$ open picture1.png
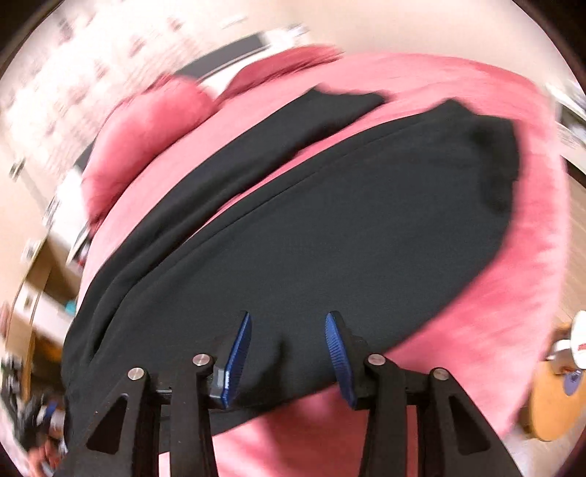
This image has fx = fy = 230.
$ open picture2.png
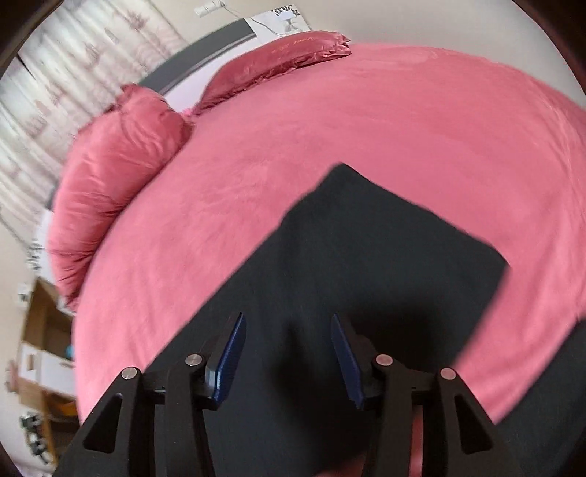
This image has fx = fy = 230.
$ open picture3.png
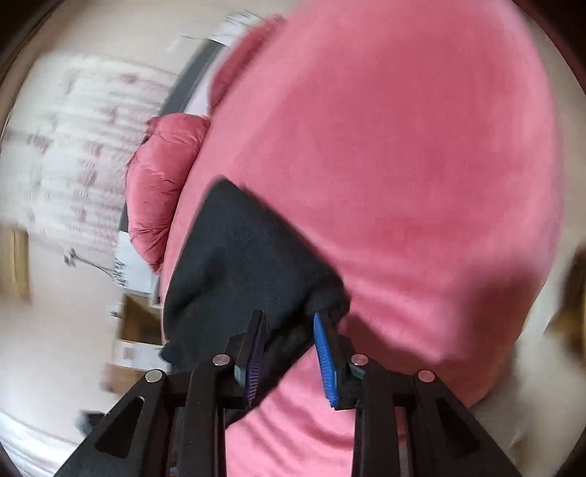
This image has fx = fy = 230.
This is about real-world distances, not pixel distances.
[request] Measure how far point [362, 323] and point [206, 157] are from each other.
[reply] 83.0 cm.
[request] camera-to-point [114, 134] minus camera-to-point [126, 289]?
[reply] -47.9 cm.
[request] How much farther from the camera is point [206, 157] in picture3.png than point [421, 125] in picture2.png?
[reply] 46.9 cm.
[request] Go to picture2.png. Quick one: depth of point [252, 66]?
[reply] 68.7 cm.
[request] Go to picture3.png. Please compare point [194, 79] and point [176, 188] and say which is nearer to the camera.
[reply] Point [176, 188].
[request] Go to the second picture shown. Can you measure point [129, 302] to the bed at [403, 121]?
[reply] 65.9 cm.
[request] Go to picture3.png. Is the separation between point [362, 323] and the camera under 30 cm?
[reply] Yes.
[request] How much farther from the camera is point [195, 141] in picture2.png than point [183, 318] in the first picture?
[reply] 43.3 cm.
